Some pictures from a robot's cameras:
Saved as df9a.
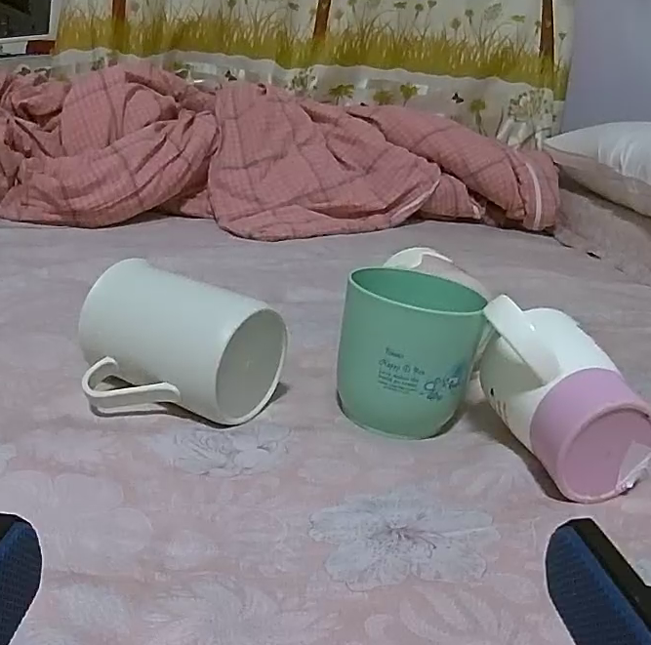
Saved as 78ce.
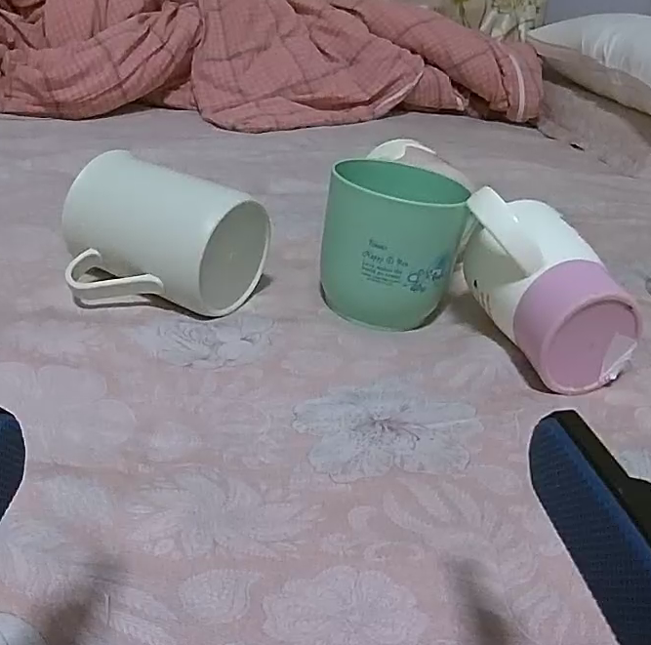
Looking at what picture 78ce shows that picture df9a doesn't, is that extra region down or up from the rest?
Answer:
down
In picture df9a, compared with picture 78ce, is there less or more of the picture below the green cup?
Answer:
less
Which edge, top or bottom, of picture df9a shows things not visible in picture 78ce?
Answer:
top
